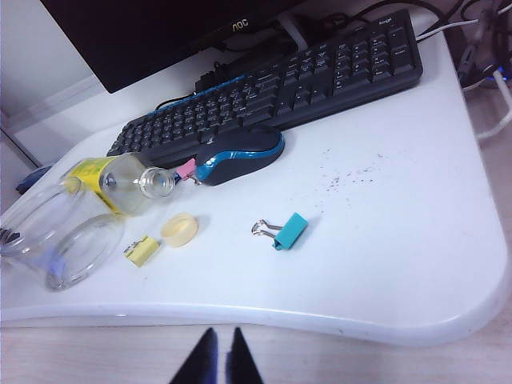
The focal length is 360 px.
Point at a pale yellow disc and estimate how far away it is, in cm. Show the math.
Position in the image: (180, 229)
Endpoints: (166, 243), (193, 216)
Size in pixels = sqrt((193 - 166)^2 + (243 - 216)^2) = 38 px
Real size ≈ 3.4 cm
Depth = focal length * real size / size in pixels = 360 * 3.4 / 38 = 32.2 cm
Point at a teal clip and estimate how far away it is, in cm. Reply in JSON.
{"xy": [287, 232], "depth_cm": 24.7}
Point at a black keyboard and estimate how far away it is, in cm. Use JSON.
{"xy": [281, 84], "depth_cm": 42.7}
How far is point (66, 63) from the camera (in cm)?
72.7
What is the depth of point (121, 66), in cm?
56.3
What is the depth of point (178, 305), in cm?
26.2
